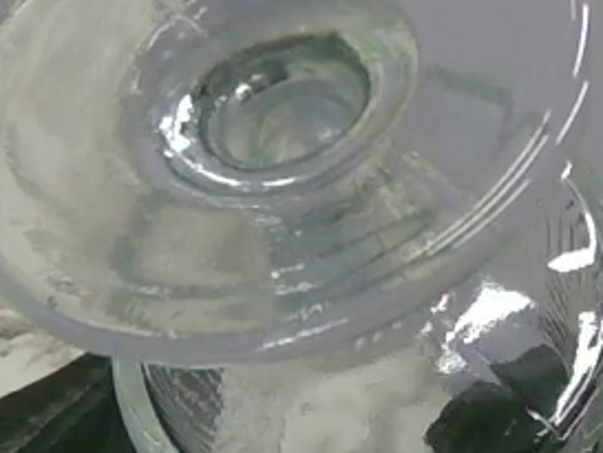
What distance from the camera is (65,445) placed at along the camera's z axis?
0.102 metres

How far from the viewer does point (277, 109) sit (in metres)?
0.104

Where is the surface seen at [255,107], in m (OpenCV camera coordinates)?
(-0.005, -0.014, 0.105)

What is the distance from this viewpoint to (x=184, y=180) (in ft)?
0.336

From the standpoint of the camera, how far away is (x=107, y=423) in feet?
0.375

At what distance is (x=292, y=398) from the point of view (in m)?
0.107

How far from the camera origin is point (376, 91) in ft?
0.327

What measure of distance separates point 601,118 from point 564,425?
57.6 cm

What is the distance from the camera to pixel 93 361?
0.123 m

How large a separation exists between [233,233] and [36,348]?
44.8cm

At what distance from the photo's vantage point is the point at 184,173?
0.103m

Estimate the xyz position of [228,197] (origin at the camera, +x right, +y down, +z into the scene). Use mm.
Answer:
(-8, -3, 101)

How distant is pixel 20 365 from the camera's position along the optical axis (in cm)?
50.6

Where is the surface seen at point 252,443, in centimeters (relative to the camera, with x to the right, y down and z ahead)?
(-0.6, 2.6, 10.8)

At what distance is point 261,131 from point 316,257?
18 millimetres
